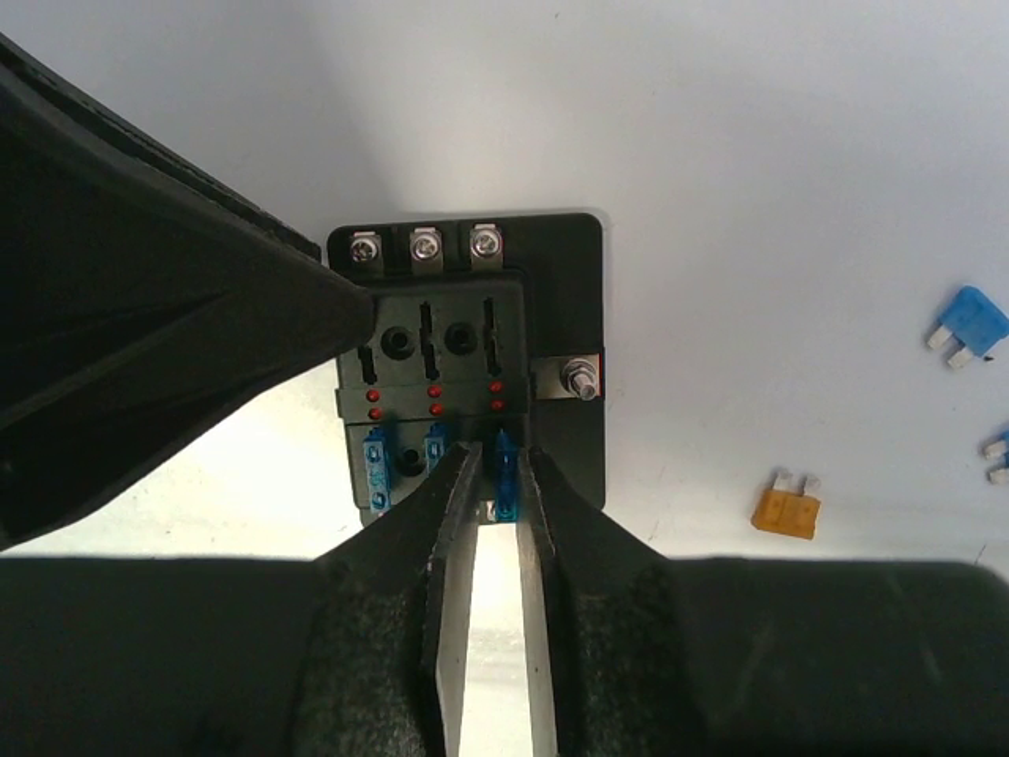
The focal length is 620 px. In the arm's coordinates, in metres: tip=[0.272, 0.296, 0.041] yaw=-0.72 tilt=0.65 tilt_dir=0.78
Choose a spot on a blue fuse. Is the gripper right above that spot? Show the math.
Blue fuse: pixel (971, 319)
Spot straight below the gripper: (485, 452)
Error right in the picture ≈ 0.139 m
Error up in the picture ≈ 0.029 m
Picture right, in the arm's axes = (cos(yaw), sin(yaw)) = (cos(-0.72), sin(-0.72)) = (0.752, -0.659)
Picture up, in the arm's axes = (-sin(yaw), cos(yaw)) = (0.659, 0.752)
Move = error right * picture right + error up * picture up = 0.139 * (0.752, -0.659) + 0.029 * (0.659, 0.752) = (0.124, -0.070) m
New position = tip + move = (0.272, 0.296) + (0.124, -0.070) = (0.396, 0.226) m
Distance to move = sqrt(0.124^2 + (-0.070)^2) = 0.142 m
Lined up (within 0.02 m)? 0.142 >= 0.02, so no
